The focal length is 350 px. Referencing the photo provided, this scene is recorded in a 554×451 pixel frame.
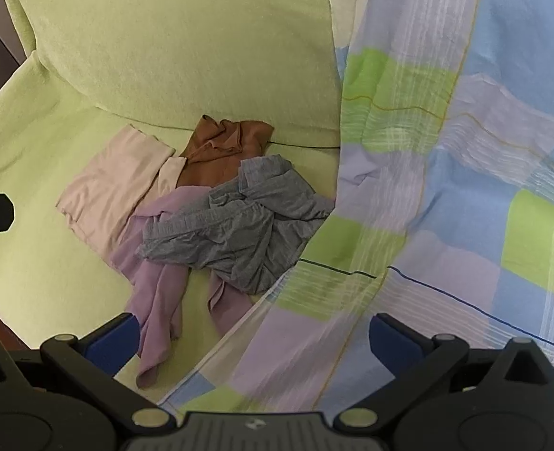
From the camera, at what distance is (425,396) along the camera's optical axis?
64 mm

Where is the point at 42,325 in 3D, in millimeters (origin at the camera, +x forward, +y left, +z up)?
(526, 420, -180)

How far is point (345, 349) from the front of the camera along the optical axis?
41.0cm

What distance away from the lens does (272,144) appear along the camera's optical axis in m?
0.624

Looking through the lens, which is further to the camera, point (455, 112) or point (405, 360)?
point (455, 112)

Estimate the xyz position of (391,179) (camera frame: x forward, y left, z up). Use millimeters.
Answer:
(492, -165, 66)

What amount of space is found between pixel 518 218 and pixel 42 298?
826 millimetres

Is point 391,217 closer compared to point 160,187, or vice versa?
point 391,217

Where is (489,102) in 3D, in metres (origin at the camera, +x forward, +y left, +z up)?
(0.340, -0.245, 0.140)

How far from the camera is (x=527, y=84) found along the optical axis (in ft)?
0.972

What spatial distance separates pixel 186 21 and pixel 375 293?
455mm

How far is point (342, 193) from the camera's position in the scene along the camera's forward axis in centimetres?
51.2

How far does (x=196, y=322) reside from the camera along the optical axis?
485 millimetres

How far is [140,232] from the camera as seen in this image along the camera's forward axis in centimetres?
54.2

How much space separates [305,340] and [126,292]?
0.980 ft

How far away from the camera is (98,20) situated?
47.5 cm

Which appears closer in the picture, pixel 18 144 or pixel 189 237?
pixel 189 237

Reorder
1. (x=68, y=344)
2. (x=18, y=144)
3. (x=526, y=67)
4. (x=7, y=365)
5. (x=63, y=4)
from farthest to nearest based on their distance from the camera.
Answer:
1. (x=18, y=144)
2. (x=63, y=4)
3. (x=526, y=67)
4. (x=68, y=344)
5. (x=7, y=365)

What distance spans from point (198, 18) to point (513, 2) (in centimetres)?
39.8

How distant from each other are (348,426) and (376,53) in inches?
15.78

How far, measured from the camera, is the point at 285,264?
513 millimetres

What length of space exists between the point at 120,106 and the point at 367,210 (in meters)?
0.548

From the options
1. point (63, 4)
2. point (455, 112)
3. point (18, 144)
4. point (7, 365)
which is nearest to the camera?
point (7, 365)
